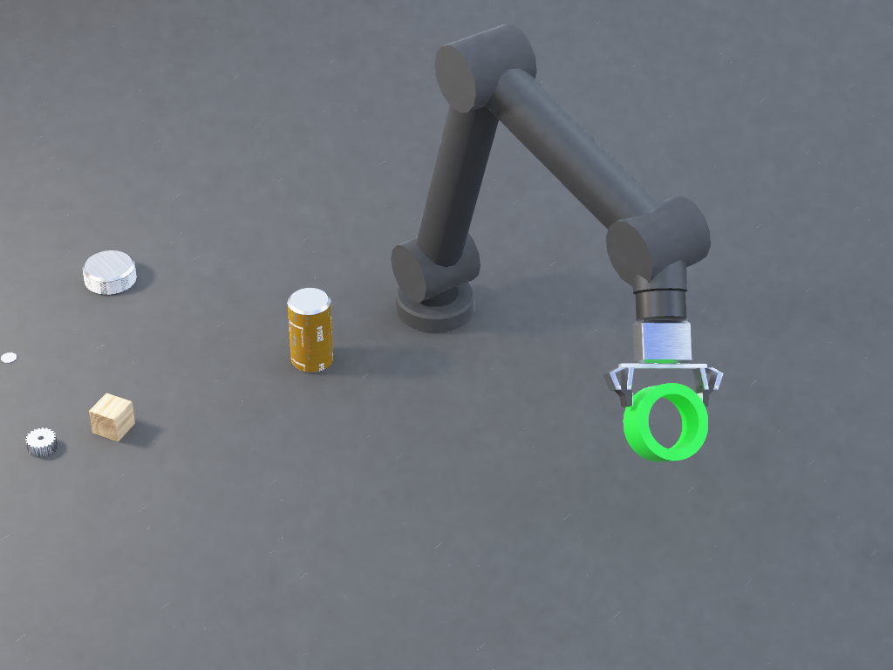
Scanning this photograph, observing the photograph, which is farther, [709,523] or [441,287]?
[441,287]

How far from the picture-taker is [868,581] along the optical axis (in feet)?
7.64

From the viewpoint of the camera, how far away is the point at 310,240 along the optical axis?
9.631 ft

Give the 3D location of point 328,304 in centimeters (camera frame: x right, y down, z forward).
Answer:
(-18.0, -4.6, 260.1)

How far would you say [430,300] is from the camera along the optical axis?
273.0 cm

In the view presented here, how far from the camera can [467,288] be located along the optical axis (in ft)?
9.11

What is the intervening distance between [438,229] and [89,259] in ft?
2.02

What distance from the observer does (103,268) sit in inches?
110.61

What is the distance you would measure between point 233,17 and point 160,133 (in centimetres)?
46.3

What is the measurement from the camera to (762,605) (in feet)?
7.53

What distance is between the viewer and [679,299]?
7.633ft

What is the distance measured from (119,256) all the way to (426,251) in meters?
0.54

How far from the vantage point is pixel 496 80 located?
2355mm

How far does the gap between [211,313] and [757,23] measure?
1.42m

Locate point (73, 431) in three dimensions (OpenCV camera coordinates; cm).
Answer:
(-55.6, 14.4, 255.1)

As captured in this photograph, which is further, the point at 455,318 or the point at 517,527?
the point at 455,318
